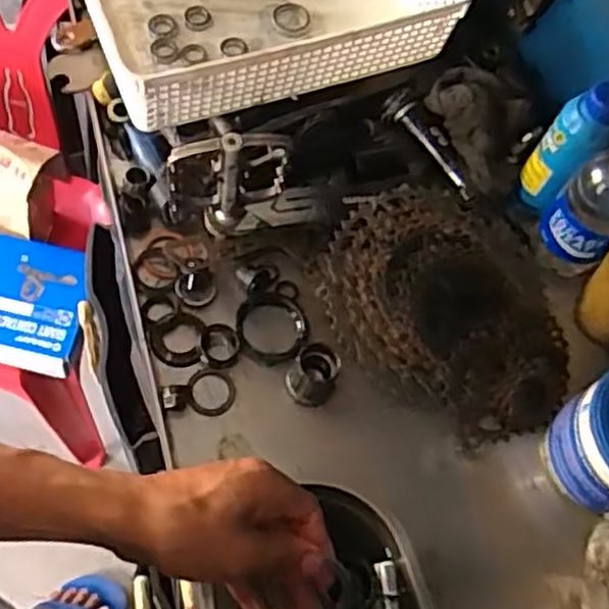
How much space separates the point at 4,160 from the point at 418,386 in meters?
0.63

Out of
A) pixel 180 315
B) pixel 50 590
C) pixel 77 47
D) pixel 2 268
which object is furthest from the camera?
pixel 50 590

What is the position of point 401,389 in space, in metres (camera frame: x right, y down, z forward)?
(0.077, 0.068, 0.633)

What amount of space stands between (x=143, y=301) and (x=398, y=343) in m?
0.22

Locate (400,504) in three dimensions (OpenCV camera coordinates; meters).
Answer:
(0.073, 0.155, 0.611)

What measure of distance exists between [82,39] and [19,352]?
1.474ft

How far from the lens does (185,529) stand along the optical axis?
0.42m

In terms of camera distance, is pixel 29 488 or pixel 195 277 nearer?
pixel 29 488

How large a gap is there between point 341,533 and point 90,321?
0.51 metres

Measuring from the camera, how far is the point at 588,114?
0.61 metres

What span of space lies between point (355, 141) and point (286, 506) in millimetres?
410

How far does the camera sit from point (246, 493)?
443 millimetres

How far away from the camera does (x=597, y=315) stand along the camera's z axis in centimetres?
66.5

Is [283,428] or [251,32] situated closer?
[283,428]

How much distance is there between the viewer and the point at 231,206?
630 mm

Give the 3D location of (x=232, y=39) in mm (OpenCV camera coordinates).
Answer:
(-69, -252, 695)

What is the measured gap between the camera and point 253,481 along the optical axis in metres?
0.45

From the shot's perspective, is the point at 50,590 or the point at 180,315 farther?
the point at 50,590

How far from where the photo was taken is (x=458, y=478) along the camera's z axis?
62.4cm

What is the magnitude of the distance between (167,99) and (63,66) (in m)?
0.15

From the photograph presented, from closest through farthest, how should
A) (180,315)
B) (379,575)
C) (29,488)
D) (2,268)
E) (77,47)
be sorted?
(29,488), (379,575), (180,315), (77,47), (2,268)

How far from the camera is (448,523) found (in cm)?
61.1

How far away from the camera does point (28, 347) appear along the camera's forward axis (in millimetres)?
963
